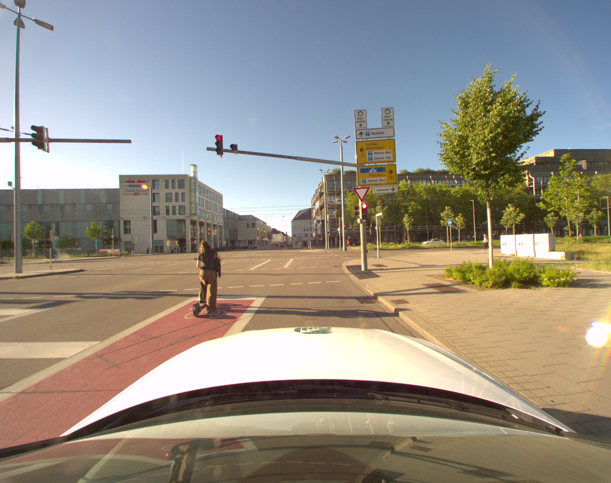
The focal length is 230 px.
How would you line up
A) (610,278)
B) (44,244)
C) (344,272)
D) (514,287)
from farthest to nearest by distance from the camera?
(44,244), (344,272), (610,278), (514,287)

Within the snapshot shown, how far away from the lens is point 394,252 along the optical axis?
80.5ft

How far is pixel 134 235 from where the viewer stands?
6041 cm

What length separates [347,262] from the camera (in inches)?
602

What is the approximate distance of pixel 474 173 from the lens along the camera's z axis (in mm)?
7335

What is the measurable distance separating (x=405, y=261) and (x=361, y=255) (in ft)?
26.6

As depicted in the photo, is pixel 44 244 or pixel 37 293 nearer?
pixel 37 293

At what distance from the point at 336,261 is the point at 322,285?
8.78 m

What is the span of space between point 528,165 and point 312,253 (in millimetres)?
20134

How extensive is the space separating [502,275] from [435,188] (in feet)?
201

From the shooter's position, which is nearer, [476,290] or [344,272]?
[476,290]

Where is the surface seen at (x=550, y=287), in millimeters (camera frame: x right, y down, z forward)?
(6057, 1179, 5765)

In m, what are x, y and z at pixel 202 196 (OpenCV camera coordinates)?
(-33.21, -13.43, 70.52)

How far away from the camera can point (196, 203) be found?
206ft

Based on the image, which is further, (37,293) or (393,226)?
(393,226)

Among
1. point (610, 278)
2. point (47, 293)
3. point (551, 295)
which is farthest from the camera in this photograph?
point (47, 293)

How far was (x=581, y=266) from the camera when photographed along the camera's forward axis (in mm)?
8405

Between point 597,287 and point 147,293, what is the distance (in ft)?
39.5

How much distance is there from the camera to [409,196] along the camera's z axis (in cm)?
5889

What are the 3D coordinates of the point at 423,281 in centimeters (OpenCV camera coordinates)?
(377, 136, 760)

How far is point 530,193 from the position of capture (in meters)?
69.6

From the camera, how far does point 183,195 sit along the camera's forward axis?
6154cm

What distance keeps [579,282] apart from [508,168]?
3.58 metres
